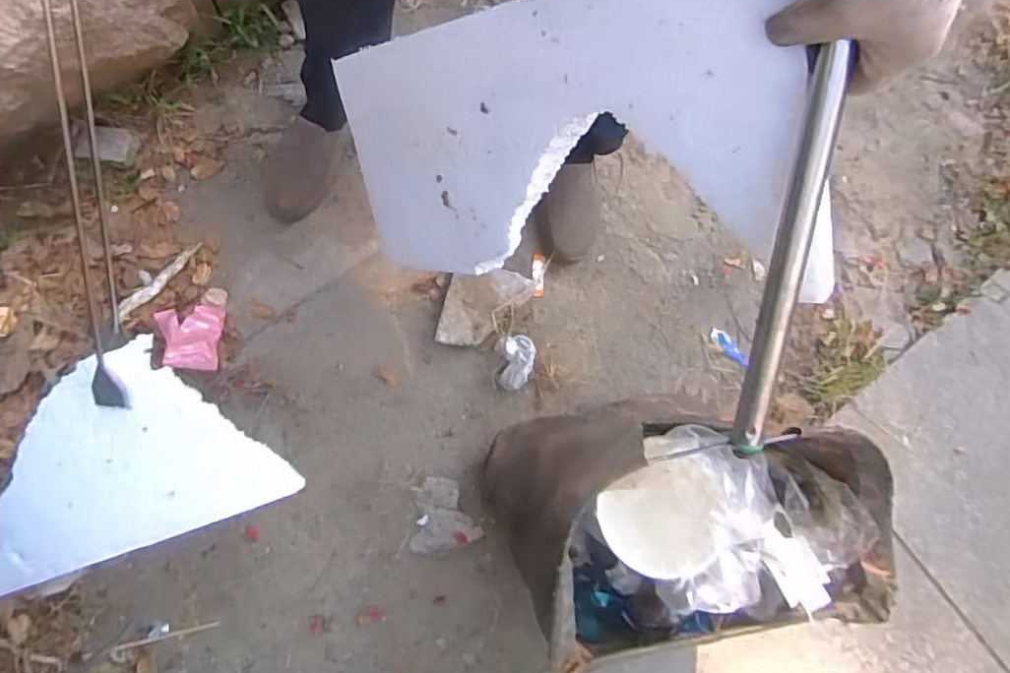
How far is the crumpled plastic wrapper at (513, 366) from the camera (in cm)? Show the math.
Edge pixels: (516, 334), (516, 391)
Physical span ≈ 8.2 cm
Span in pixels = 391 - 334 = 57 px
Focal length ≈ 630 px
Depth = focal length × physical span / span in pixels = 630 × 8.2 / 57 = 90.6 cm
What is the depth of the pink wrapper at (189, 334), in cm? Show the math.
Edge pixels: (153, 317), (225, 317)
Physical span ≈ 10.5 cm
Span in pixels = 225 - 153 = 72 px
Depth = focal length × physical span / span in pixels = 630 × 10.5 / 72 = 91.9 cm
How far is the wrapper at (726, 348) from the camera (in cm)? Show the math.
Edge pixels: (711, 330), (747, 366)
Physical span ≈ 7.7 cm
Span in pixels = √((747 - 711)² + (366 - 330)²) = 51 px
Depth = focal length × physical span / span in pixels = 630 × 7.7 / 51 = 95.1 cm
